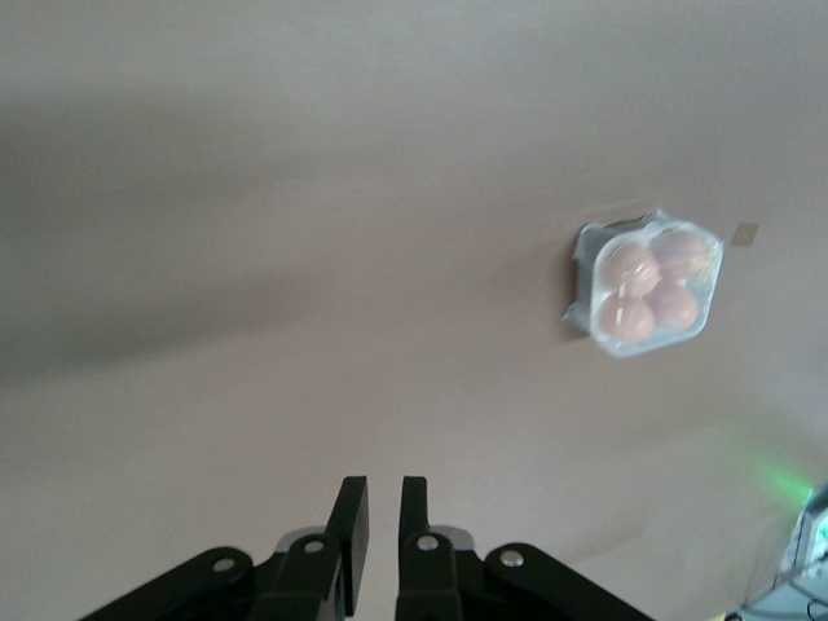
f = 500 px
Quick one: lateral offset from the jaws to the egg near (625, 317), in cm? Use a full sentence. The lateral offset of the egg near (625, 317) from the gripper fingertips is 18 centimeters to the right.
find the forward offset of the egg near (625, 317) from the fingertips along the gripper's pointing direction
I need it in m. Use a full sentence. The egg near (625, 317) lies ahead of the gripper tips, along the gripper axis, by 0.25 meters.
